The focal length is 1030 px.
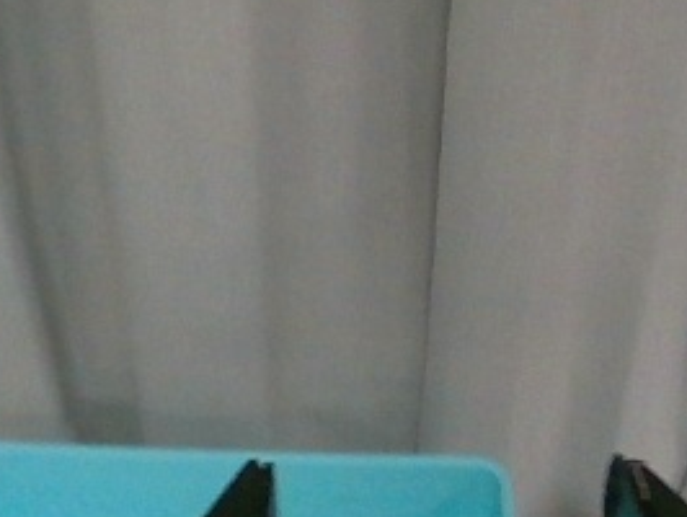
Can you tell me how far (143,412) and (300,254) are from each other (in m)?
0.109

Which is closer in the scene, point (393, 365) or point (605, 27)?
point (605, 27)

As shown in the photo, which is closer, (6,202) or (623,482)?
(623,482)

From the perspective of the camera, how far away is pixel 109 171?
38.9cm

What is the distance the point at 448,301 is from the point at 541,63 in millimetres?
108

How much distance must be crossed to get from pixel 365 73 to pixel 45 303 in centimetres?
16.4

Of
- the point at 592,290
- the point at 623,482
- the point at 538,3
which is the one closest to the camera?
the point at 623,482

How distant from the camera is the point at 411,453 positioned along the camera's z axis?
47.6 centimetres

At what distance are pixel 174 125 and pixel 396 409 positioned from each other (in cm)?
16.9

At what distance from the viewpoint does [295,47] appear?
363mm

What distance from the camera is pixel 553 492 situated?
19.35 inches

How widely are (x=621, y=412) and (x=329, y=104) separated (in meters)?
0.196

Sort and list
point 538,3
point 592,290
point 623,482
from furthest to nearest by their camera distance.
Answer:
point 592,290 → point 538,3 → point 623,482

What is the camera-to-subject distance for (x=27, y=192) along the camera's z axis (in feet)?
1.313

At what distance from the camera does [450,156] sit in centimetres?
38.0

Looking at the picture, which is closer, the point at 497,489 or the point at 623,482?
the point at 623,482

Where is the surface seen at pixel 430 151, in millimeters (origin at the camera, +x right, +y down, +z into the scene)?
(33, -41, 395)

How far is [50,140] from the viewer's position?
0.393m

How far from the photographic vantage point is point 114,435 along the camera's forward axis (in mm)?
470

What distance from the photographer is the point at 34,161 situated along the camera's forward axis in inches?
15.62

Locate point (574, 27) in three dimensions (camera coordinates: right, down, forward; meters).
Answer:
(0.079, -0.079, 0.353)

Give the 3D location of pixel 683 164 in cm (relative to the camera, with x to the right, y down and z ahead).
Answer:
(12.6, -3.5, 38.5)
